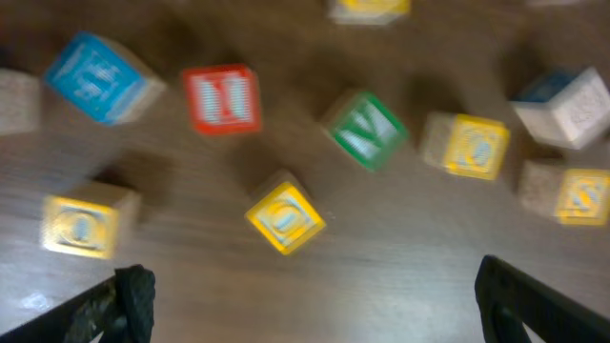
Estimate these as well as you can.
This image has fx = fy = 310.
Check whether the yellow cube located at x=284, y=217 lies right of the TCP. True or false? False
In 3D, how far are the fingertips from the red-faced cube located at x=223, y=85? (Unit: millimeters) Digits only. 100
Report the distance the yellow cube located at x=284, y=217 lies ahead of the fingertips along the gripper's heading. (Unit: millimeters) Digits only. 69
